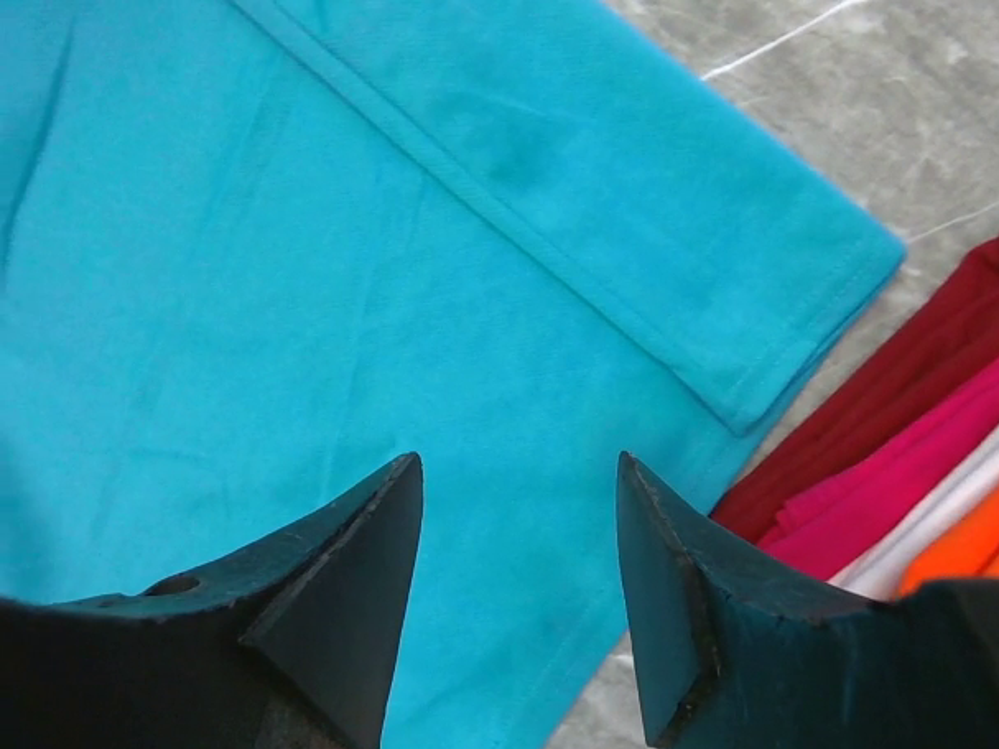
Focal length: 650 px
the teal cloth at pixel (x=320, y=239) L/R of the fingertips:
left
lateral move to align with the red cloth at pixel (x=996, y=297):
17.8 centimetres to the right
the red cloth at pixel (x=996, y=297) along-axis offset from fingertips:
10.4 centimetres
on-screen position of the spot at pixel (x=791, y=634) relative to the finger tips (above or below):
below
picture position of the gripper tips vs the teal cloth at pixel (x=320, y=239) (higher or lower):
lower
